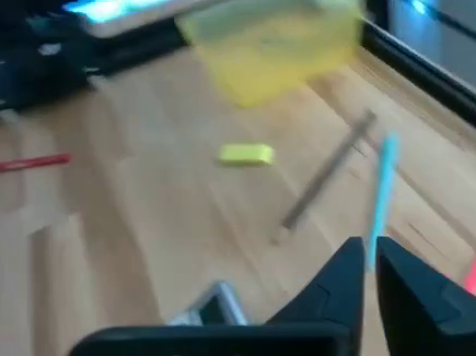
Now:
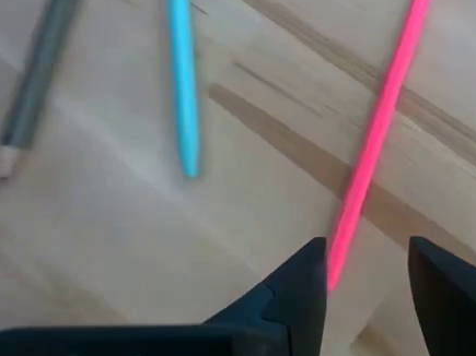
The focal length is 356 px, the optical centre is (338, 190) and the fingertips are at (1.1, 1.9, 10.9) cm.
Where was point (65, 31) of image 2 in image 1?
[321, 183]
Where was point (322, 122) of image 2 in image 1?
[445, 260]
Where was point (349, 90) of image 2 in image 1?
[463, 248]
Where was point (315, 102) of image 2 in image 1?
[444, 250]
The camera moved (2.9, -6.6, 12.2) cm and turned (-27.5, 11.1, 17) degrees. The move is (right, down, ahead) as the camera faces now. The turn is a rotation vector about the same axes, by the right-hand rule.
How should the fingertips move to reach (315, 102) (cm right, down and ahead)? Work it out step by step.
Same point in image 1: (444, 250)
Lens distortion: small
Corrected for the turn = (444, 250) rotated by (27.5, -11.1, -17) degrees = (362, 53)
Shift in y = 53 - 102 = -49 px
Pixels from centre = 53 - 190 = -137 px
Depth = (focal length * move down - pixels from centre * move ahead) / shift = (356 * (-6.6) - (-137) * 12.2) / (-49) = (-2349.6 - (-1671.4)) / (-49) = -678.2 / (-49) = 13.8 cm
Right of the camera = (x - centre x) * depth / focal length = (315 - 338) * 13.8 / 356 = -0.9 cm
Down from the camera = (y - centre y) * depth / focal length = (102 - 190) * 13.8 / 356 = -3.4 cm
Offset = (right, down, depth) - fingertips = (-0.9, -3.4, 13.8) - (1.1, 1.9, 10.9) = (-2.0, -5.3, 2.9) cm
Between the fingers? no
